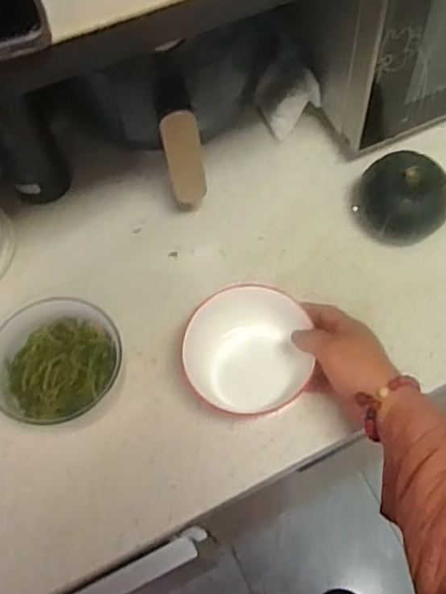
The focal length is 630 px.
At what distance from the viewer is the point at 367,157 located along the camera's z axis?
26.97 inches

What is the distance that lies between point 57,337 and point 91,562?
0.191m

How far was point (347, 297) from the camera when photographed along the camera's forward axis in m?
0.616

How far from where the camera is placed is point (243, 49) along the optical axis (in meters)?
0.614

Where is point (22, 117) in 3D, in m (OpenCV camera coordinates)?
(-0.185, -0.169, 0.603)

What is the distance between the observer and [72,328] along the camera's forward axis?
23.11 inches

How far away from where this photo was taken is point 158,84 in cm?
54.4

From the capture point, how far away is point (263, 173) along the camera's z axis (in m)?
0.693

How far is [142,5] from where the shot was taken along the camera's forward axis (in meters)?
0.343

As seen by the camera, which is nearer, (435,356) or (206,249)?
(435,356)

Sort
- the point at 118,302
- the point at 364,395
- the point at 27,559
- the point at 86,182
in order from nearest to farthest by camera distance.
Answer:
1. the point at 364,395
2. the point at 27,559
3. the point at 118,302
4. the point at 86,182

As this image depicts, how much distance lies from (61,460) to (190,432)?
11.3 centimetres

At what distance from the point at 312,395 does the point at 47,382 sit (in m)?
0.233

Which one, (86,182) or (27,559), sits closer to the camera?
(27,559)

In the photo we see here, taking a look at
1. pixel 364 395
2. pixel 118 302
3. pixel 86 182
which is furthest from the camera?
pixel 86 182

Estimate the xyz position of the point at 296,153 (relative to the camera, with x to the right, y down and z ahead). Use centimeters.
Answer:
(8.3, -16.1, 70.0)

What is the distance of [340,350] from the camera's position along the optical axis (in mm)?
501

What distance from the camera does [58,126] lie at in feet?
2.303

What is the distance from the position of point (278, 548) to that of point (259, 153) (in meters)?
0.842

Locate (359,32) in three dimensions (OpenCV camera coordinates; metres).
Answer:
(0.120, -0.232, 0.537)

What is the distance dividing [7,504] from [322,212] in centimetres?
40.4

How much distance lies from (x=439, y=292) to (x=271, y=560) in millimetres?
808

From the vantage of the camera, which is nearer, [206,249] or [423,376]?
[423,376]
